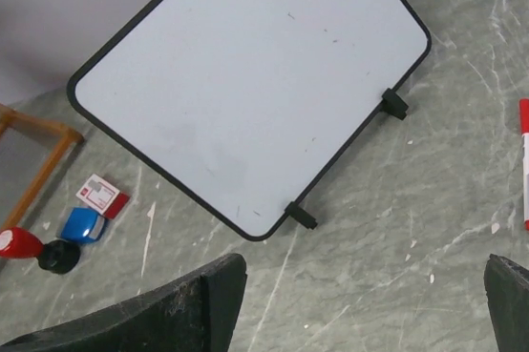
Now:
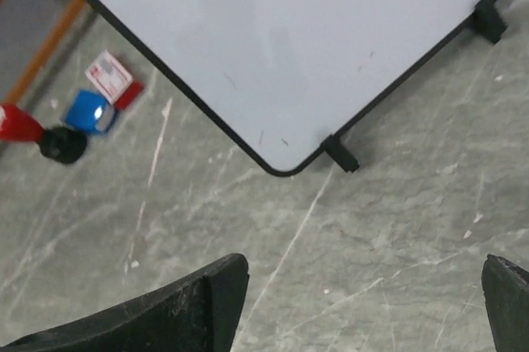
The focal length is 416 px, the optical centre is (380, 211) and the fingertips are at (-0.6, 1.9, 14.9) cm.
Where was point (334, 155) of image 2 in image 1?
[297, 216]
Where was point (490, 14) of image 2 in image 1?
[395, 100]
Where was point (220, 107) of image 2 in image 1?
[203, 193]
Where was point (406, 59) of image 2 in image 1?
[339, 139]
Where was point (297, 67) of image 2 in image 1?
[259, 156]
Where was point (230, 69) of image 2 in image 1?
[210, 164]
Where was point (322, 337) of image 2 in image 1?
out of view
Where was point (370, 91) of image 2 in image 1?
[317, 165]
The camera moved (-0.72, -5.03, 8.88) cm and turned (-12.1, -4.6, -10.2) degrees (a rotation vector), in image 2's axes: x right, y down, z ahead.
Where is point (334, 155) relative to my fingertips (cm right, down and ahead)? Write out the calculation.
Same point in image 1: (297, 216)
Lens distortion: small
Corrected for the turn = (297, 216) rotated by (12.1, 4.6, 10.2) degrees = (338, 116)
Shift in y = 116 - 155 = -39 px
Pixels from centre = 116 - 211 = -95 px
Depth = (focal length * move down - pixels from centre * move ahead) / shift = (416 * (-5.03) - (-95) * 8.88) / (-39) = (-2092.48 - (-843.6)) / (-39) = -1248.88 / (-39) = 32.0 cm
Right of the camera = (x - centre x) * depth / focal length = (334 - 380) * 32.0 / 416 = -3.5 cm
Down from the camera = (y - centre y) * depth / focal length = (155 - 211) * 32.0 / 416 = -4.3 cm
Offset = (right, down, depth) - fingertips = (-3.5, -4.3, 32.0) - (-0.6, 1.9, 14.9) = (-2.9, -6.2, 17.1) cm
Would closing now pinch that exact spot? no
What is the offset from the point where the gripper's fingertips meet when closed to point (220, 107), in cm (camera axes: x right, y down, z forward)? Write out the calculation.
Same point in image 1: (203, 193)
Lens distortion: small
Corrected for the turn = (203, 193) rotated by (12.1, 4.6, 10.2) degrees = (249, 76)
Shift in y = 76 - 107 = -31 px
Pixels from centre = 76 - 211 = -135 px
Depth = (focal length * move down - pixels from centre * move ahead) / shift = (416 * (-5.03) - (-135) * 8.88) / (-31) = (-2092.48 - (-1198.8)) / (-31) = -893.68 / (-31) = 28.8 cm
Right of the camera ≈ -11.2 cm
Down from the camera ≈ -7.3 cm
Offset = (right, down, depth) - fingertips = (-11.2, -7.3, 28.8) - (-0.6, 1.9, 14.9) = (-10.6, -9.2, 13.9) cm
Would closing now pinch that exact spot? no
